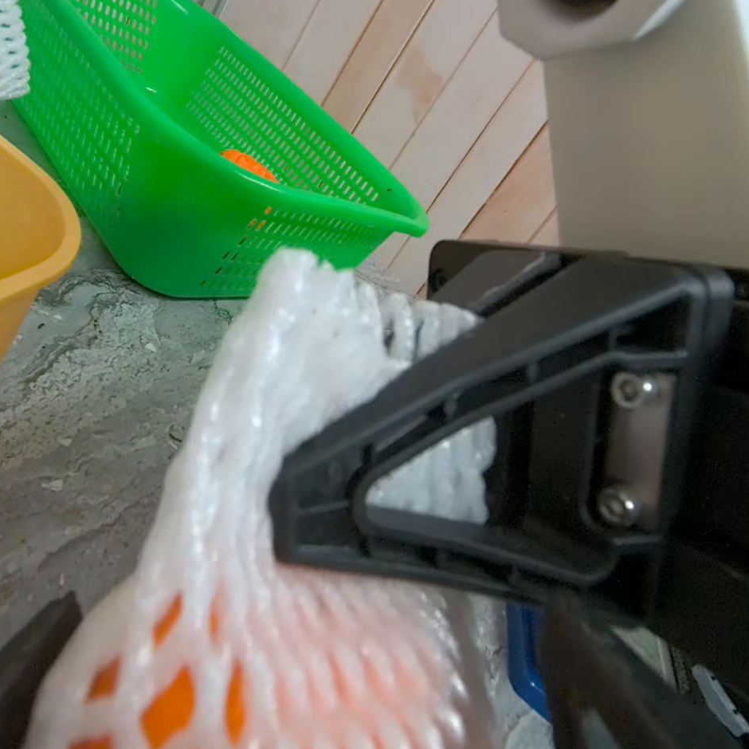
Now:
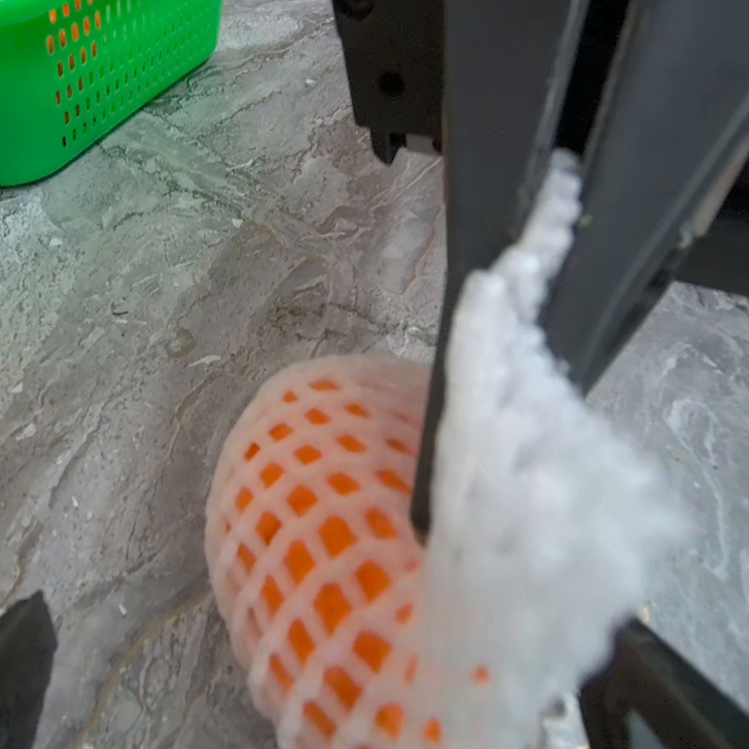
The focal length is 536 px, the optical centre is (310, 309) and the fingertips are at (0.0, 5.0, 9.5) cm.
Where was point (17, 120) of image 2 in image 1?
[185, 249]
